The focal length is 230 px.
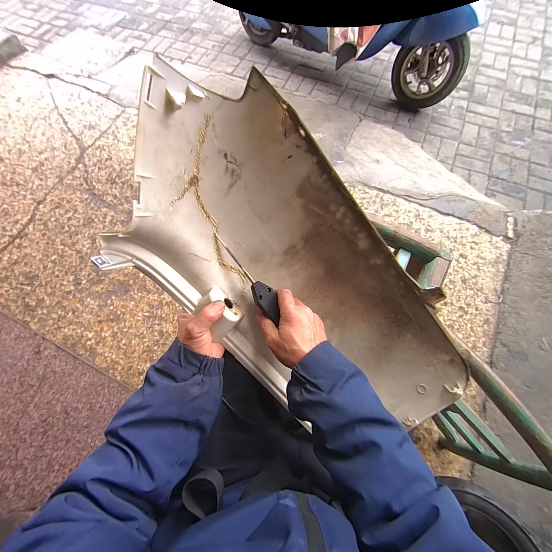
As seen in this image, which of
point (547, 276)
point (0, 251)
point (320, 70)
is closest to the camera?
point (547, 276)

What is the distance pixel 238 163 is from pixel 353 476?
39.6 centimetres

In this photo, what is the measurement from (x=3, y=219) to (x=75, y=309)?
0.667 metres

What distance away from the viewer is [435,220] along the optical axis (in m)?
1.074

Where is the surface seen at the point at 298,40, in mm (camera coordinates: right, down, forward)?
(154, -1607, 1586)

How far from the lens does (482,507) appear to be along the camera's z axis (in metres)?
0.668

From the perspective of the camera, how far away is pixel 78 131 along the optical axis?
4.413ft

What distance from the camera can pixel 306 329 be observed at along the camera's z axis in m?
0.323

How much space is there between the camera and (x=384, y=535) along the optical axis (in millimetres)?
218

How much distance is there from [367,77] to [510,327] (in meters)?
1.862

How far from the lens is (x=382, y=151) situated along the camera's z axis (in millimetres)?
1336

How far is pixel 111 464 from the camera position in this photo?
260 millimetres

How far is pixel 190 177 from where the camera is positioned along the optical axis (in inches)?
12.13

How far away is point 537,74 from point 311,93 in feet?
5.356

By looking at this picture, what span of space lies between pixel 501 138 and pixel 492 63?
2.540ft

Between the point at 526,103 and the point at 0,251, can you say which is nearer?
the point at 0,251

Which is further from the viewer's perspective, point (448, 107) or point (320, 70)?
point (320, 70)

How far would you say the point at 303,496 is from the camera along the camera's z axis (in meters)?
0.250

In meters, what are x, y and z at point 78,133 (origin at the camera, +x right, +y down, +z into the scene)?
(-1.132, -0.816, 1.332)

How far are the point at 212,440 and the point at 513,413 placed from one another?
603mm

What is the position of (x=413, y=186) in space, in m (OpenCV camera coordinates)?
(0.690, -0.451, 1.164)

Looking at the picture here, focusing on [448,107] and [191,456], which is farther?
[448,107]

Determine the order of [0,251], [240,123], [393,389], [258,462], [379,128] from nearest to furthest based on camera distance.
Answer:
[240,123], [258,462], [393,389], [0,251], [379,128]
